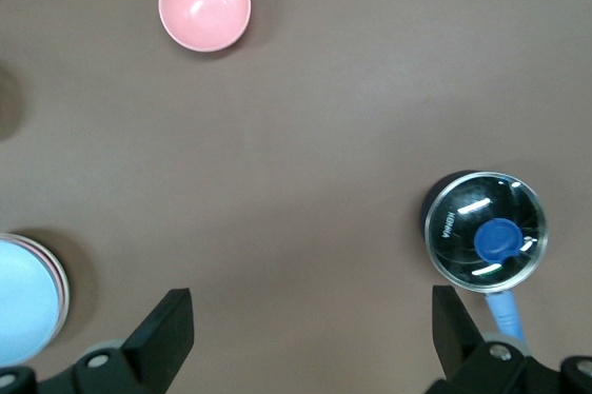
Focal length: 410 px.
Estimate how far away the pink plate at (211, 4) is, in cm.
60.2
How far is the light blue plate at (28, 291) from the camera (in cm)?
62.5
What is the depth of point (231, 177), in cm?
65.5
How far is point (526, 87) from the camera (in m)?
0.638
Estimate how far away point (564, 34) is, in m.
0.631
